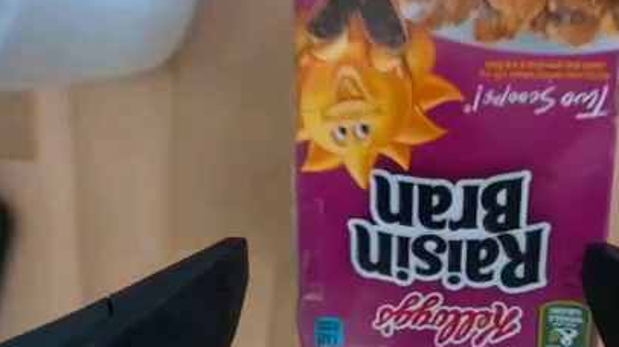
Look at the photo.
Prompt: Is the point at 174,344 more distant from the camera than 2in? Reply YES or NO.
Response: YES

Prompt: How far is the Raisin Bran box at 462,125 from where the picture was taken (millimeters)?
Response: 103mm

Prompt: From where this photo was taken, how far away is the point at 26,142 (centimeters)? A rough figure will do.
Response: 17cm

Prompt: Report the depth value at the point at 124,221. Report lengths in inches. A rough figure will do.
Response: 7in

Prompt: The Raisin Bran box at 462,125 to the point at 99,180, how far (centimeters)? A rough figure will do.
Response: 12cm

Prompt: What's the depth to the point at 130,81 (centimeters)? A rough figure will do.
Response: 16cm

